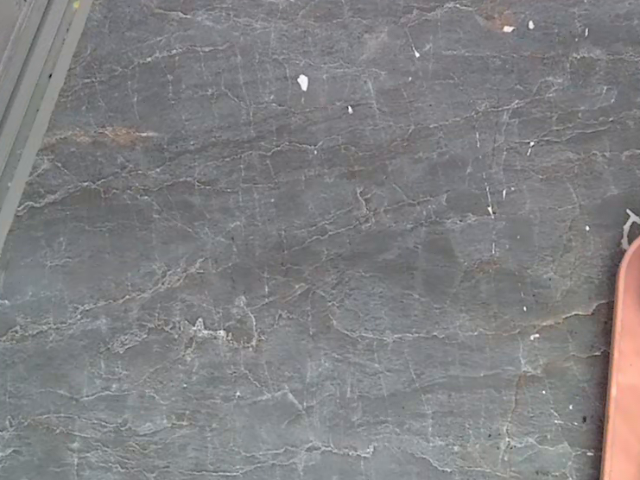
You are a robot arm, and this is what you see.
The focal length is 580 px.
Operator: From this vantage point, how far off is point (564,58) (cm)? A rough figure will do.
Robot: 34 cm.
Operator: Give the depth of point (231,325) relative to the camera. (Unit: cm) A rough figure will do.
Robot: 32 cm.
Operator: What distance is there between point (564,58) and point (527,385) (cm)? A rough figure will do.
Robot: 18 cm.
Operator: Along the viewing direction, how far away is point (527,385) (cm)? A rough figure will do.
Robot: 29 cm.
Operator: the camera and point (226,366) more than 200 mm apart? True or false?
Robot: True.
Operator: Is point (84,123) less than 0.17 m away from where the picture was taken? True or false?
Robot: False.
